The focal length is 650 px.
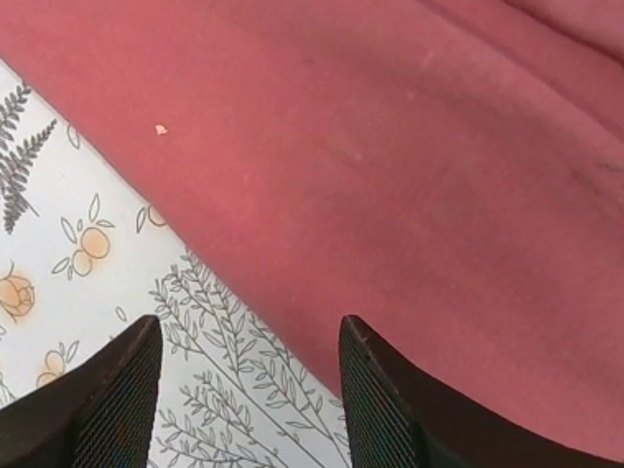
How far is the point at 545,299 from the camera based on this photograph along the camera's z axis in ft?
0.625

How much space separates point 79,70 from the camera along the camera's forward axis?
8.63 inches

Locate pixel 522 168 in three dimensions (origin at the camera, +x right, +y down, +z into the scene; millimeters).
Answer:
(57, -18, 184)

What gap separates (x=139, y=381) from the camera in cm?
11.8

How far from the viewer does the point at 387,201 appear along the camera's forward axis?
0.196 metres

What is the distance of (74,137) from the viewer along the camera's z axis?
23.7 cm

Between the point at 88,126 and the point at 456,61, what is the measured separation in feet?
0.403

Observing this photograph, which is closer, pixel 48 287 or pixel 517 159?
pixel 517 159

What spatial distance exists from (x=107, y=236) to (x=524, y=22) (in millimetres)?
155

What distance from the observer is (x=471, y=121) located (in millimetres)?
187

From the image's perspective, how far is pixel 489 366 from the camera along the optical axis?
0.651 feet

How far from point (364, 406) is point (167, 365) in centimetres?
13.1

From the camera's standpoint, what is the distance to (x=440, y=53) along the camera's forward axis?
18.8 cm

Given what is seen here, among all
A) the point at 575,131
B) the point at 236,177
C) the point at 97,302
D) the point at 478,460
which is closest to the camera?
the point at 478,460

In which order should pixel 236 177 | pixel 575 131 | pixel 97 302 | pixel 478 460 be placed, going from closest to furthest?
1. pixel 478 460
2. pixel 575 131
3. pixel 236 177
4. pixel 97 302

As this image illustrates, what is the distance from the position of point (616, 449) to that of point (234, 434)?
11.8 cm

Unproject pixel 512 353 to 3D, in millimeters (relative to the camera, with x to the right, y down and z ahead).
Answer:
(59, 35, 197)

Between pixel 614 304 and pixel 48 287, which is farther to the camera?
pixel 48 287

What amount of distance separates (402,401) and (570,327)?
0.377 ft

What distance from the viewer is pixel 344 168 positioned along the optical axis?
199 millimetres

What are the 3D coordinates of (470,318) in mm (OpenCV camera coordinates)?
(47, 25, 198)

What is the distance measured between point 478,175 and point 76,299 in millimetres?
151
